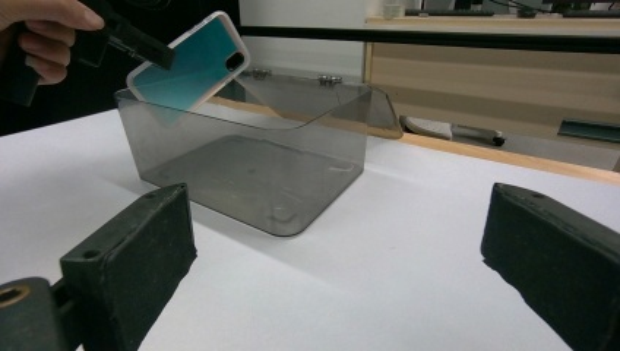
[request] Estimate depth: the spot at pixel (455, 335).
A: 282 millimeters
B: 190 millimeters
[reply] B
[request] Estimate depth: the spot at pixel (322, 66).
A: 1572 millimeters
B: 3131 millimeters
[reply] A
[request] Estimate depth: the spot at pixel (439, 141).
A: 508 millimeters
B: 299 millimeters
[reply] A
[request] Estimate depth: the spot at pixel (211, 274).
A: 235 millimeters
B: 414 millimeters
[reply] A
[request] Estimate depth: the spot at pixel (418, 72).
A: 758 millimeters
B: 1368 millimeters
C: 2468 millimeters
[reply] B
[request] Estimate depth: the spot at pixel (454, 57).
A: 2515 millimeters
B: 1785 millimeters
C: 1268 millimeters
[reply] C
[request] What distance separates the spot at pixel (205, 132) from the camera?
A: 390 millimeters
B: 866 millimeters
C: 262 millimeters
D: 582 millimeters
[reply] C
